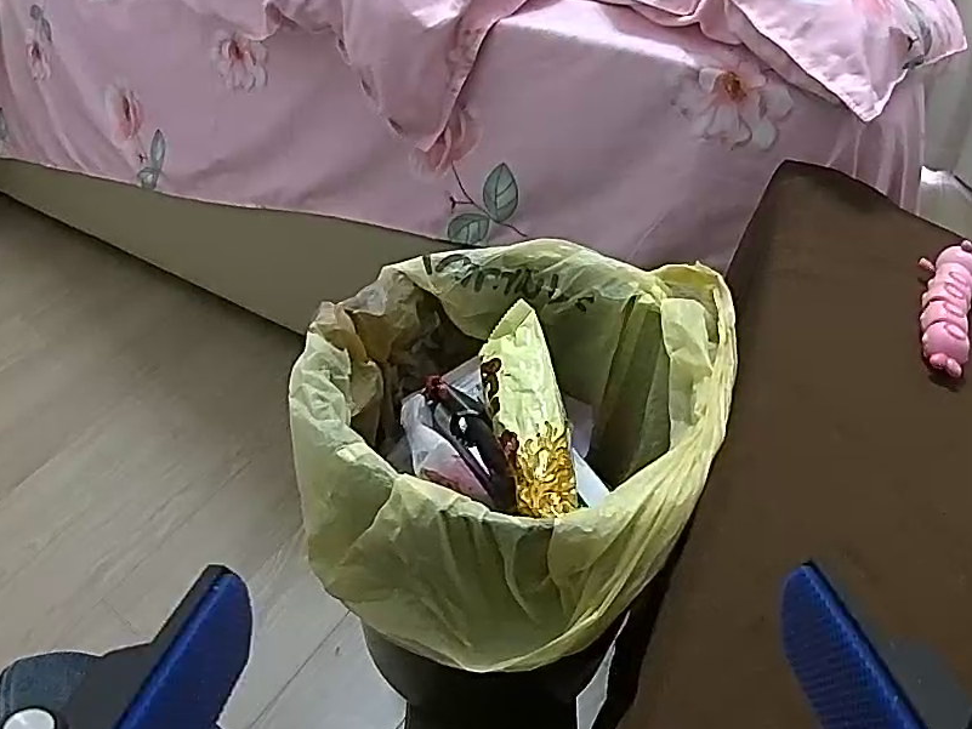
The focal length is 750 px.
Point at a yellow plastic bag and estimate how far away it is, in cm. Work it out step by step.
Position in the image: (461, 584)
Endpoints: (290, 417), (700, 487)
Size in the image = sqrt((700 - 290)^2 + (487 - 417)^2) = 416 px
True size: about 19.1 cm
Distance from the camera = focal length * true size / size in the image = 750 * 19.1 / 416 = 34.4 cm
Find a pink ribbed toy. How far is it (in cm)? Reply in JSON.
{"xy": [960, 266], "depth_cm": 45.6}
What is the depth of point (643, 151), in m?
0.674
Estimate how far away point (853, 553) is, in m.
0.291
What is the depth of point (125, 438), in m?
0.965
